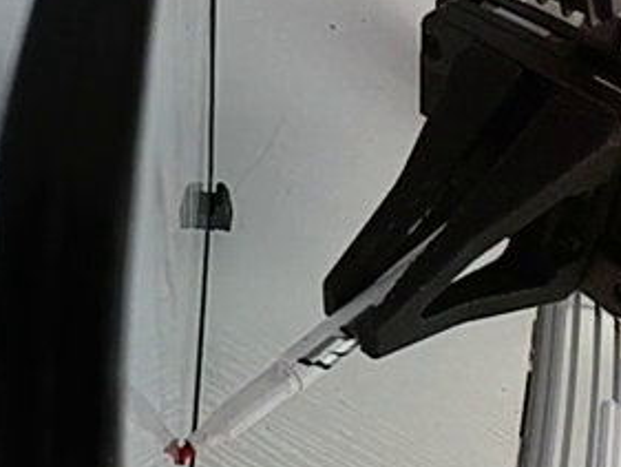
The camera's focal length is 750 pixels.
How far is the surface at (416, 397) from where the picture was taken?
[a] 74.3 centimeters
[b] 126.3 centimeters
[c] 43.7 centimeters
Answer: c
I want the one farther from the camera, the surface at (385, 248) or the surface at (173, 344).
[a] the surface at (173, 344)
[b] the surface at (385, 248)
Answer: a
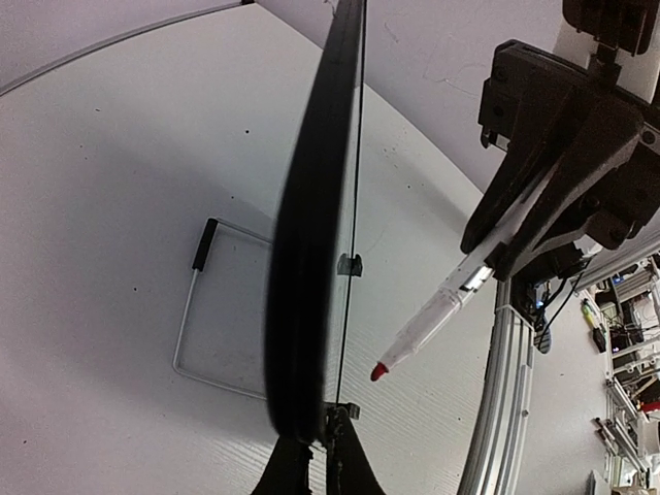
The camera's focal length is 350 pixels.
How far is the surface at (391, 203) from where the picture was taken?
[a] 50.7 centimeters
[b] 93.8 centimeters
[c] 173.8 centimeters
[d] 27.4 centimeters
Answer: a
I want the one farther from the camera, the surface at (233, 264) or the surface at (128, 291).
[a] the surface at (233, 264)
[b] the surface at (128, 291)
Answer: a
